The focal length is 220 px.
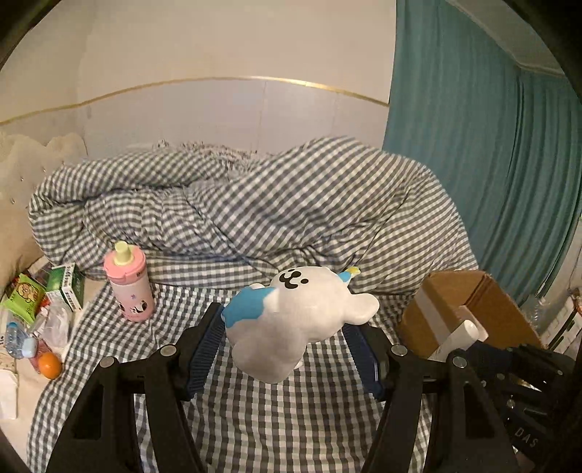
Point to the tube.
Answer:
[462, 334]

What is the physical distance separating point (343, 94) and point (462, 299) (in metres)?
1.148

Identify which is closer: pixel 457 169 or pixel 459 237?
pixel 459 237

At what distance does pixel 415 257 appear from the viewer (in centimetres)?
45.0

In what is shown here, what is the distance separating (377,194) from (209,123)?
40.44 inches

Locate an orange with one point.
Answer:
(48,366)

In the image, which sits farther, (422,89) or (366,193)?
(422,89)

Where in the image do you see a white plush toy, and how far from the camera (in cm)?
(291, 320), 8.9 cm

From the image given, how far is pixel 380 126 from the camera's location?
3.579 ft

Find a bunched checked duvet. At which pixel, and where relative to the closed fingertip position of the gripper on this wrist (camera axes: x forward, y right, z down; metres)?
(254, 207), offset (0.270, -0.050, -0.110)

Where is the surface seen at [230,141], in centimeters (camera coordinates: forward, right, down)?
(110.5, -28.4, -59.0)

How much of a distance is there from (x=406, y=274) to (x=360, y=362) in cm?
44.6

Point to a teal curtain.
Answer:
(491, 145)

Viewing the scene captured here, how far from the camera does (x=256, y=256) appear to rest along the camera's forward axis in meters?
0.454

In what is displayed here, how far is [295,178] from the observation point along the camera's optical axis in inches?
15.45

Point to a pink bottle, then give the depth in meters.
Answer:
(128, 287), 0.320 meters

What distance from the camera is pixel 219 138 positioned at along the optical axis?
1.092 metres

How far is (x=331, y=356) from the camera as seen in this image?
361 millimetres

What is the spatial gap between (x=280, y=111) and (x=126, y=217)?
3.227 feet

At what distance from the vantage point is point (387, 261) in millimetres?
452

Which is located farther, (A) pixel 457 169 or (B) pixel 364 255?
(A) pixel 457 169

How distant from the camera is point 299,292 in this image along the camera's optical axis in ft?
0.315

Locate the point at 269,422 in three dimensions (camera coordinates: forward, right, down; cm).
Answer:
(24.5, -1.8, 24.3)
